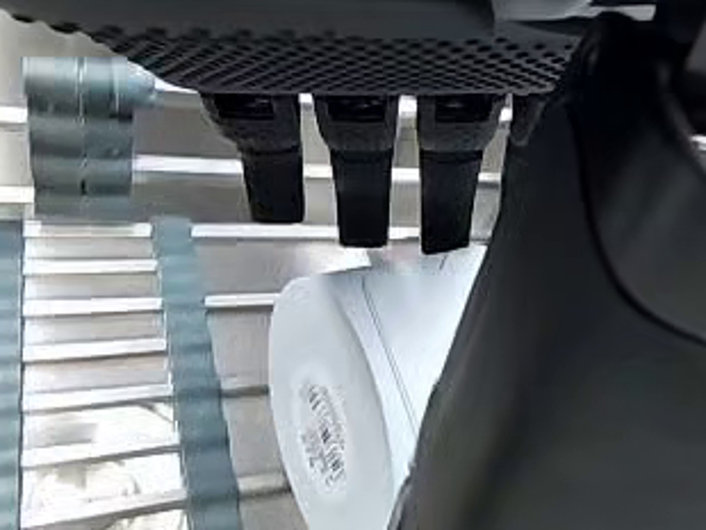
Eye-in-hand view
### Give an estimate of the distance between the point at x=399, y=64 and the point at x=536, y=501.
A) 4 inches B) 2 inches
B

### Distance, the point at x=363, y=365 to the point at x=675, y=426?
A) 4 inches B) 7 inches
A

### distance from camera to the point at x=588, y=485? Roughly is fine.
3 inches

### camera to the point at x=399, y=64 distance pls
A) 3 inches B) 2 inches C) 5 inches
A

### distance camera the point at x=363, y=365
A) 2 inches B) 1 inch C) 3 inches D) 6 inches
D

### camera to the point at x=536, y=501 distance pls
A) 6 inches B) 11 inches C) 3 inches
C

